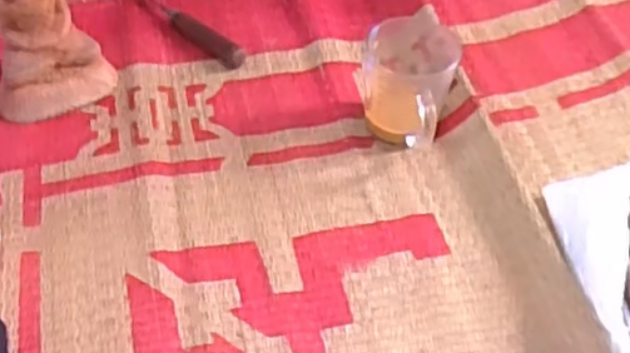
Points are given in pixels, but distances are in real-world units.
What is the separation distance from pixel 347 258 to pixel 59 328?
0.255 metres

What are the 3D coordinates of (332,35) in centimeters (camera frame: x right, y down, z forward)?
(1.8, -15.4, 86.2)

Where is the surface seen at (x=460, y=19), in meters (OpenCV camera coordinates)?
(0.164, -0.177, 0.900)

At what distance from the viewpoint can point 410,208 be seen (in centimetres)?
73.0

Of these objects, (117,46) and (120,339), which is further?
(117,46)

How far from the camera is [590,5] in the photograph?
91.9 centimetres

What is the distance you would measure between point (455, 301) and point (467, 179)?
136 mm

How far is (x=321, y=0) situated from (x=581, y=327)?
18.01 inches

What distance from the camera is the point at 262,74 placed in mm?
832

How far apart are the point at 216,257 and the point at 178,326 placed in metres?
0.076

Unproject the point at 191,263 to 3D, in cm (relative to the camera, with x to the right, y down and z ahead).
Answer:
(-11.0, 7.7, 67.2)

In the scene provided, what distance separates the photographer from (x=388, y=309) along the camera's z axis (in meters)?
0.656

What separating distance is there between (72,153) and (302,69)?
0.259 metres

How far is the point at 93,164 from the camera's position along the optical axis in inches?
29.11

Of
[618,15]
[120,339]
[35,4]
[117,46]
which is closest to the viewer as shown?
[120,339]

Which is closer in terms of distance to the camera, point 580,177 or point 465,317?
point 465,317

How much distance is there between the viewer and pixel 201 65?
0.838 metres

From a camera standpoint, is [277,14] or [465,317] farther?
[277,14]

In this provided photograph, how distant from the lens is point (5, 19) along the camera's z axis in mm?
728

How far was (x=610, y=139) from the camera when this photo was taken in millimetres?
792

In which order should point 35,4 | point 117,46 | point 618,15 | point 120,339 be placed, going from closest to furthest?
point 120,339 → point 35,4 → point 117,46 → point 618,15

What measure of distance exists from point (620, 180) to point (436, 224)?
0.178 metres

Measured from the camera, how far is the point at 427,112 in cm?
69.6
